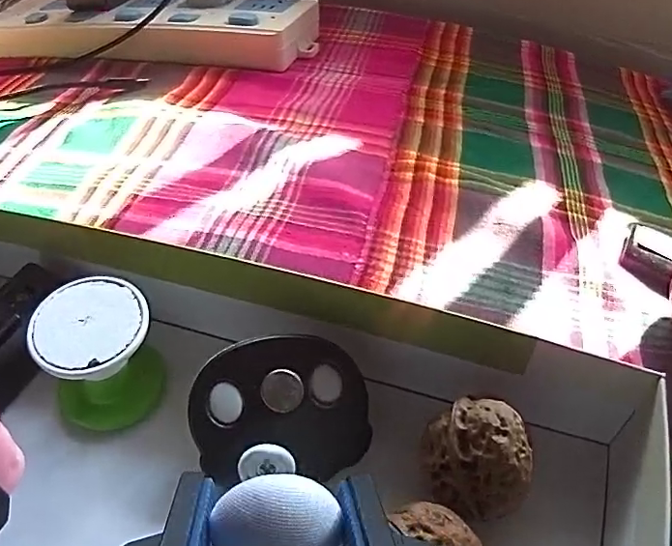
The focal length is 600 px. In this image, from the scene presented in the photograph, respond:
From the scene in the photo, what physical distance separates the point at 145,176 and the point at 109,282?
0.343ft

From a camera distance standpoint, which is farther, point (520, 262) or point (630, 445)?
point (520, 262)

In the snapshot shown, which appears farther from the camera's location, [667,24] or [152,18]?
[667,24]

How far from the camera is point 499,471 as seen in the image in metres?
0.127

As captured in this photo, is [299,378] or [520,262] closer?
[299,378]

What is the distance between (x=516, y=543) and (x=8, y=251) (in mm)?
189

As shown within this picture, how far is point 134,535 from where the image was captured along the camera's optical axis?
0.135 metres

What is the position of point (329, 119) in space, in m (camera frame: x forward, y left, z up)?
(0.294, 0.002, 0.078)

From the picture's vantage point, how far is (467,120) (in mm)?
304

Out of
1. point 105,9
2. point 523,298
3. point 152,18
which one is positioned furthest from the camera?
point 105,9

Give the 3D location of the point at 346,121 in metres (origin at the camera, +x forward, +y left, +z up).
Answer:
(0.293, -0.006, 0.076)

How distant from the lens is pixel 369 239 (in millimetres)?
225

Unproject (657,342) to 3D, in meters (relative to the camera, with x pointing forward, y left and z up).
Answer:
(0.195, -0.119, -0.022)

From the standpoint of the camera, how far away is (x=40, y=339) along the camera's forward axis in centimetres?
14.0

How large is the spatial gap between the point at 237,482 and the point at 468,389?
0.068 m

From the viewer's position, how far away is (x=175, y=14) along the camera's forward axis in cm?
34.8

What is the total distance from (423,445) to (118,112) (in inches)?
9.45

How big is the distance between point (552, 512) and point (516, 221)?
12.7 centimetres

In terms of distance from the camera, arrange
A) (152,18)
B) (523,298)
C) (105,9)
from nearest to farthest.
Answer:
(523,298), (152,18), (105,9)

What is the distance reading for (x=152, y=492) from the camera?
0.473 feet

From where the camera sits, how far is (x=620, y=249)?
0.232 meters

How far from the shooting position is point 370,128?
29.0cm

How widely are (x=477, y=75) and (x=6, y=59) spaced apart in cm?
32.9
